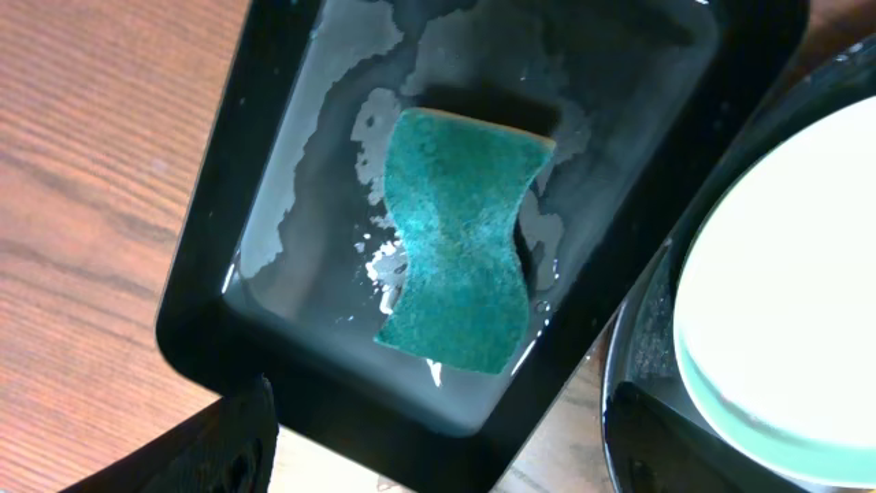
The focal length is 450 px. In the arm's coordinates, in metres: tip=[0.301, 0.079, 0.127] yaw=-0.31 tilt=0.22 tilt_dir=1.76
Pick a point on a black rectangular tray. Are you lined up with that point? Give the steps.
Black rectangular tray: pixel (634, 77)
Where the gripper would land: (465, 259)
Offset right in the picture ≈ 0.072 m
Offset up in the picture ≈ 0.080 m
Picture right, in the arm's axes = (cos(yaw), sin(yaw)) = (cos(-0.31), sin(-0.31)) = (0.952, -0.305)
Picture up, in the arm's axes = (-sin(yaw), cos(yaw)) = (0.305, 0.952)
Move = offset right * picture right + offset up * picture up = 0.072 * (0.952, -0.305) + 0.080 * (0.305, 0.952) = (0.093, 0.054) m
Goal = tip + move = (0.301, 0.079) + (0.093, 0.054) = (0.394, 0.133) m
Distance to move = sqrt(0.093^2 + 0.054^2) = 0.108 m
Lined up (within 0.02 m)? 0.108 >= 0.02, so no
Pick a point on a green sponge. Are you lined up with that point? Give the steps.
Green sponge: pixel (463, 162)
Where the gripper would land: (465, 259)
Offset right in the picture ≈ -0.001 m
Offset up in the picture ≈ 0.043 m
Picture right, in the arm's axes = (cos(yaw), sin(yaw)) = (cos(-0.31), sin(-0.31)) = (0.952, -0.305)
Picture up, in the arm's axes = (-sin(yaw), cos(yaw)) = (0.305, 0.952)
Move = offset right * picture right + offset up * picture up = -0.001 * (0.952, -0.305) + 0.043 * (0.305, 0.952) = (0.012, 0.041) m
Goal = tip + move = (0.301, 0.079) + (0.012, 0.041) = (0.313, 0.120) m
Distance to move = sqrt(0.012^2 + 0.041^2) = 0.043 m
Lined up (within 0.02 m)? 0.043 >= 0.02, so no
